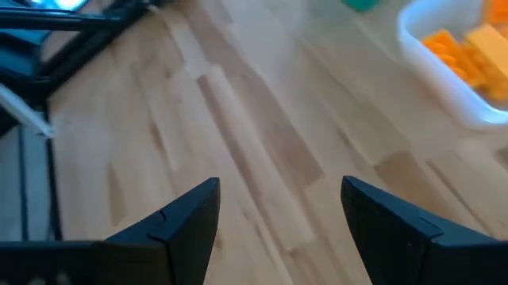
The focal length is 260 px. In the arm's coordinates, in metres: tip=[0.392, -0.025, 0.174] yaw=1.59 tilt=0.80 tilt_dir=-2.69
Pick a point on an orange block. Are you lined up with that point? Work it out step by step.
Orange block: at (440, 43)
Spot straight below the gripper: (340, 216)
Error right in the image ≈ 0.116 m
Error up in the image ≈ 0.161 m
Image right, in the arm's axes = (cos(yaw), sin(yaw)) = (cos(1.59), sin(1.59)) = (-0.019, 1.000)
Image up, in the arm's axes = (-sin(yaw), cos(yaw)) = (-1.000, -0.019)
Move = error right · image right + error up · image up = 0.116 · (-0.019, 1.000) + 0.161 · (-1.000, -0.019) = (-0.163, 0.113) m
Target = tip + move = (0.392, -0.025) + (-0.163, 0.113) = (0.229, 0.088) m
Distance to move = √((-0.163)² + 0.113²) = 0.198 m
Lined up (within 0.02 m)? 0.198 ≥ 0.02, so no
